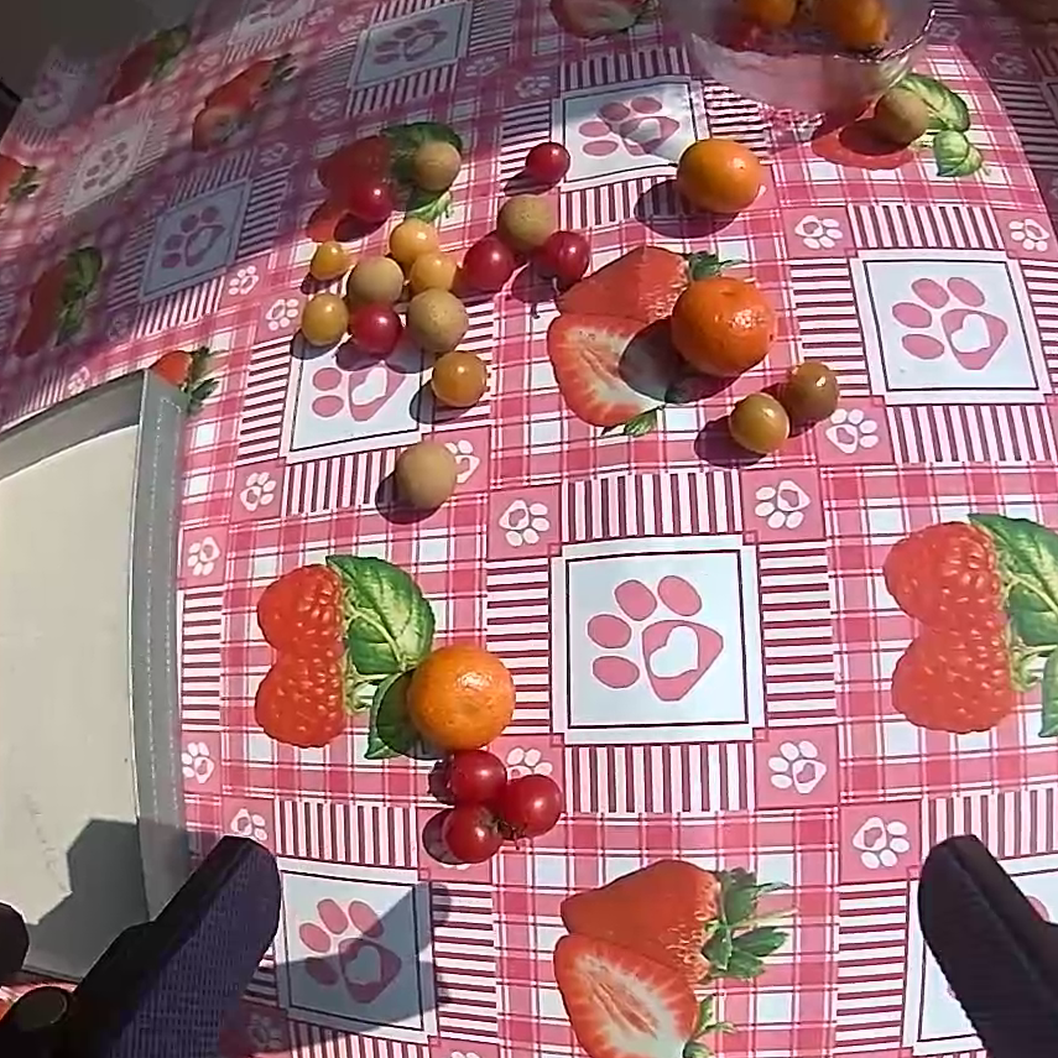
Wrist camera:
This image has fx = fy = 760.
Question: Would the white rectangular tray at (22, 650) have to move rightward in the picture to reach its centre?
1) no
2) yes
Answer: 2

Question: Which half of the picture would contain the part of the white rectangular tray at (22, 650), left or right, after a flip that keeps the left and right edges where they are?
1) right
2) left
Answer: 2

